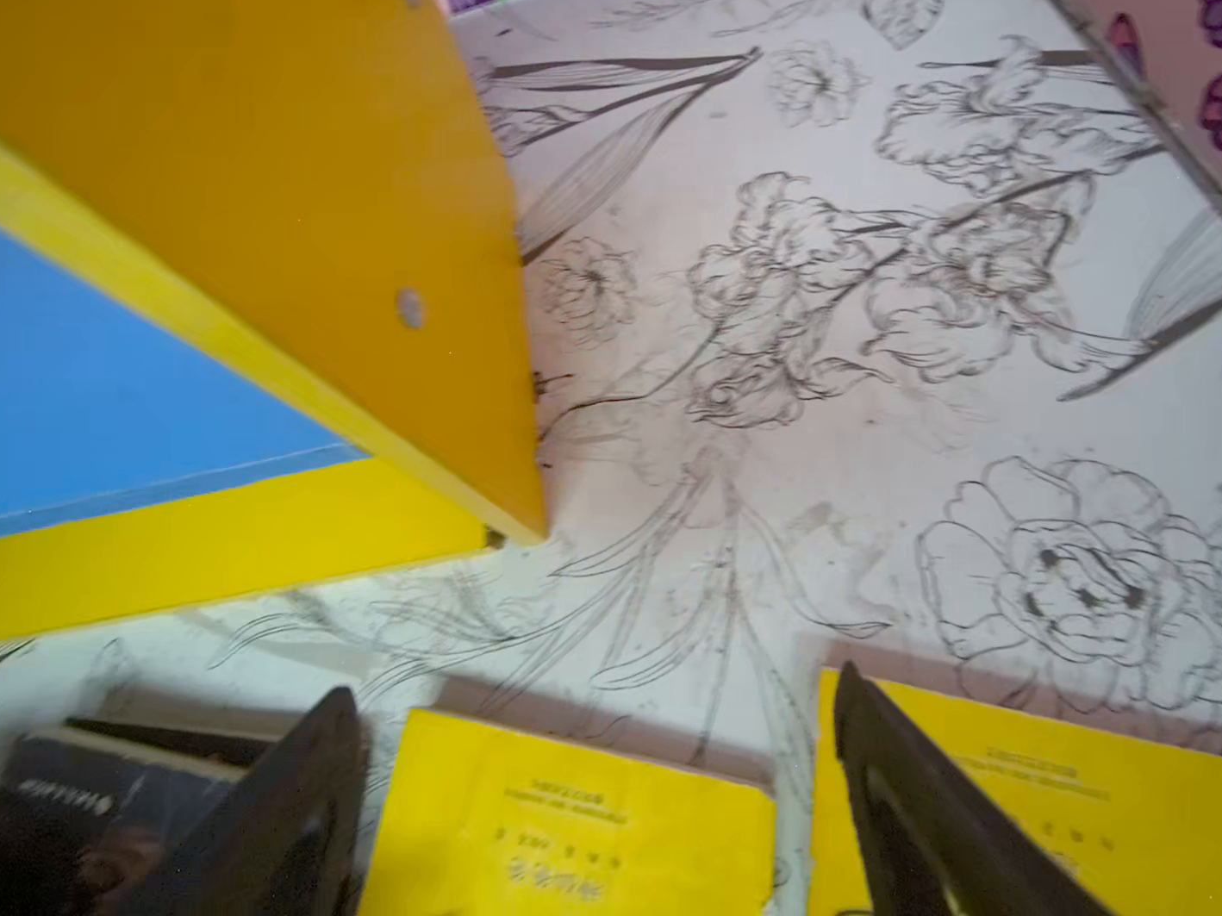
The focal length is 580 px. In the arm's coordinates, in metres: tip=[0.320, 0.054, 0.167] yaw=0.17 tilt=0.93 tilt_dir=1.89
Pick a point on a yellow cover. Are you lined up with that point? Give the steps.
Yellow cover: at (525, 824)
Going straight down, the gripper lands at: (674, 697)
Gap right in the image ~ -0.058 m
Gap up in the image ~ -0.040 m
Image right, in the arm's axes = (cos(yaw), sin(yaw)) = (cos(0.17), sin(0.17)) = (0.986, 0.169)
Image up, in the arm's axes = (-sin(yaw), cos(yaw)) = (-0.169, 0.986)
Move = gap right * image right + gap up * image up = -0.058 * (0.986, 0.169) + (-0.040) * (-0.169, 0.986) = (-0.050, -0.049) m
Goal = tip + move = (0.320, 0.054) + (-0.050, -0.049) = (0.270, 0.005) m
Length of the move = sqrt((-0.050)**2 + (-0.049)**2) = 0.070 m
Lined up (within 0.02 m)? 0.070 >= 0.02, so no
